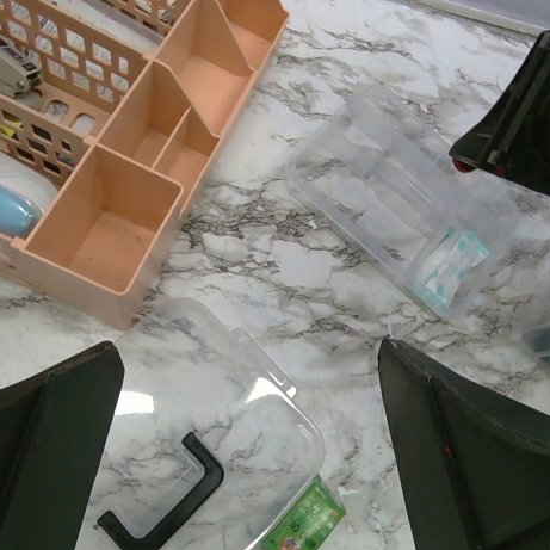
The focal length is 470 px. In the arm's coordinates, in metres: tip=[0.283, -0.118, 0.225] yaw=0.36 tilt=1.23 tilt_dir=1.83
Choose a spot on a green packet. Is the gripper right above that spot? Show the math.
Green packet: at (313, 518)
Going straight down, the gripper lands at: (183, 413)
Gap right in the picture ≈ 0.091 m
Gap up in the picture ≈ -0.072 m
Picture right, in the arm's axes = (cos(yaw), sin(yaw)) = (cos(0.36), sin(0.36)) = (0.936, 0.352)
Picture up, in the arm's axes = (-sin(yaw), cos(yaw)) = (-0.352, 0.936)
Move = gap right × picture right + gap up × picture up = 0.091 × (0.936, 0.352) + (-0.072) × (-0.352, 0.936) = (0.111, -0.035) m
Goal = tip + move = (0.283, -0.118) + (0.111, -0.035) = (0.394, -0.153) m
Length of the move = √(0.111² + (-0.035)²) = 0.116 m
Lined up (within 0.02 m)? 0.116 ≥ 0.02, so no
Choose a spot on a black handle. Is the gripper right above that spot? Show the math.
Black handle: at (138, 549)
Going straight down, the gripper lands at: (183, 413)
Gap right in the picture ≈ -0.025 m
Gap up in the picture ≈ -0.084 m
Picture right, in the arm's axes = (cos(yaw), sin(yaw)) = (cos(0.36), sin(0.36)) = (0.936, 0.352)
Picture up, in the arm's axes = (-sin(yaw), cos(yaw)) = (-0.352, 0.936)
Move = gap right × picture right + gap up × picture up = -0.025 × (0.936, 0.352) + (-0.084) × (-0.352, 0.936) = (0.006, -0.087) m
Goal = tip + move = (0.283, -0.118) + (0.006, -0.087) = (0.289, -0.205) m
Length of the move = √(0.006² + (-0.087)²) = 0.087 m
Lined up (within 0.02 m)? 0.087 ≥ 0.02, so no
